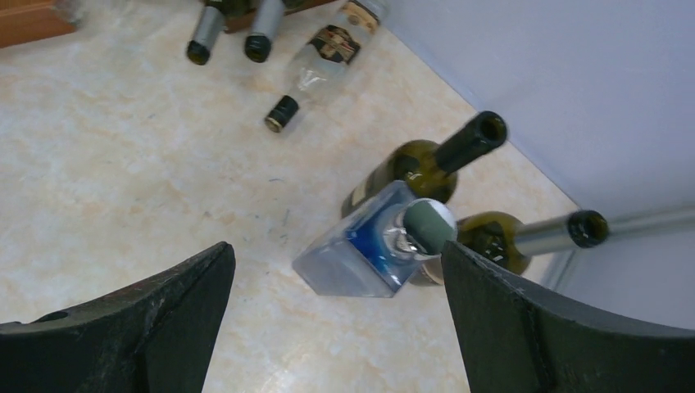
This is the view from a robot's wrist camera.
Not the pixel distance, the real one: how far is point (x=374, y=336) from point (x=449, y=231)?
They're about 13.0 inches apart.
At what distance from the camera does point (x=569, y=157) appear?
Approximately 23.7 inches.
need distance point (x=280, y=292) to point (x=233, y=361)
I'd say 3.8 inches.
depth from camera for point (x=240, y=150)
About 19.6 inches.
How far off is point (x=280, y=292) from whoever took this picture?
Roughly 18.3 inches from the viewpoint.
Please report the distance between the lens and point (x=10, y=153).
About 16.6 inches from the camera.
